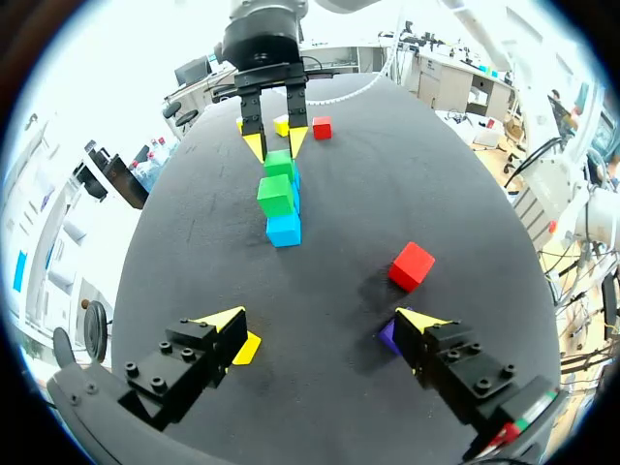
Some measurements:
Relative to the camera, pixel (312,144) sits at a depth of 0.32 m.
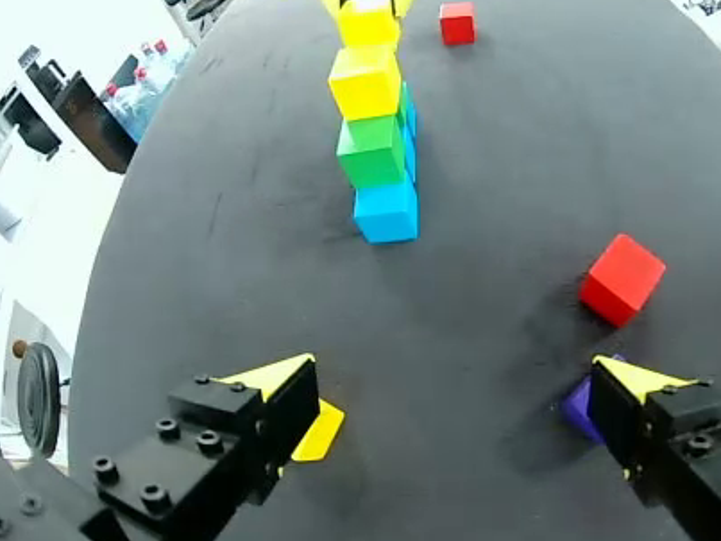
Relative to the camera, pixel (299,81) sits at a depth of 0.34 m.
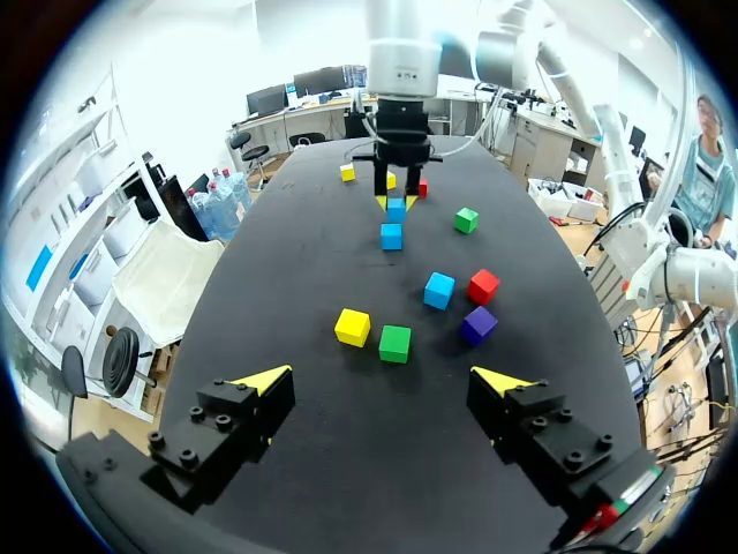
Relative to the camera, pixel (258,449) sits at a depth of 0.06 m.
